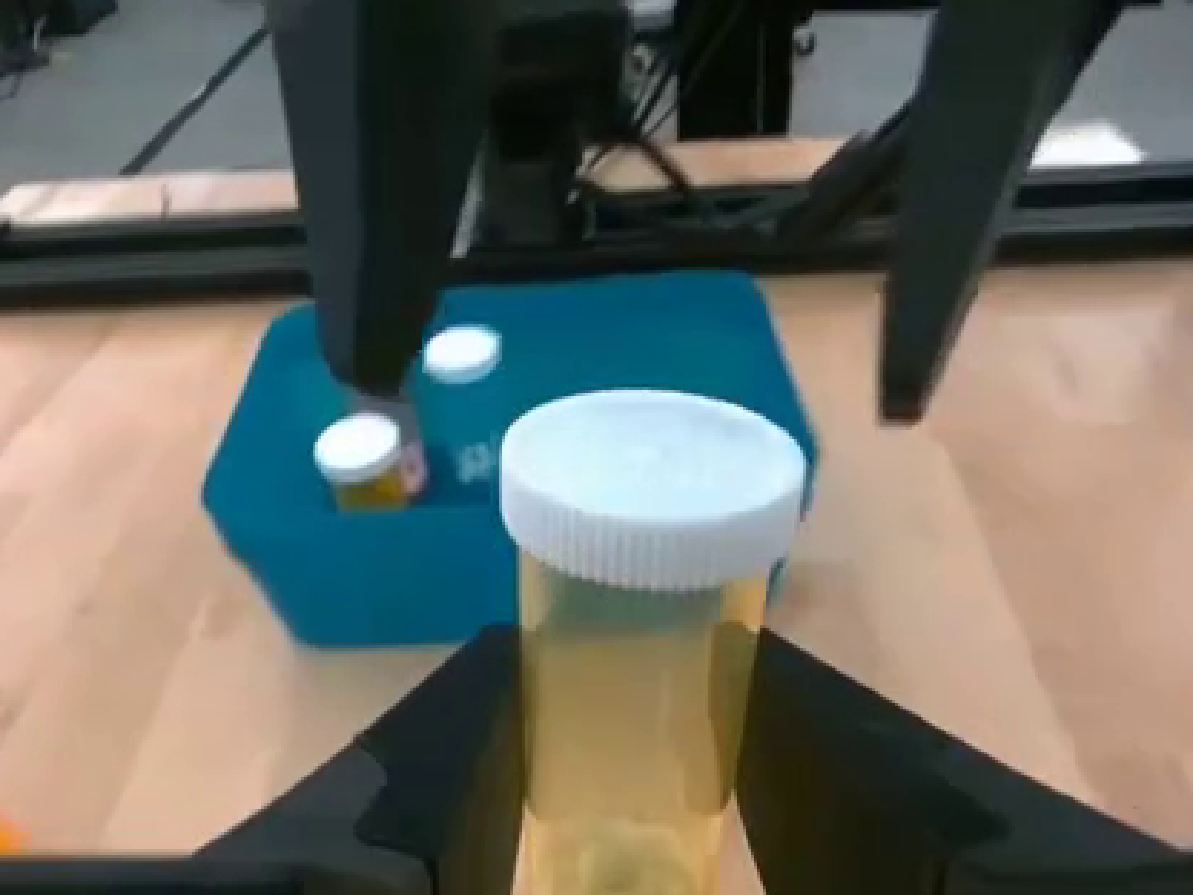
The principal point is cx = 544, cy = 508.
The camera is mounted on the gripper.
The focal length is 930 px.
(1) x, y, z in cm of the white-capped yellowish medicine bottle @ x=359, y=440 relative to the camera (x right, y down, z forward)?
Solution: (-5.9, -2.2, 29.8)
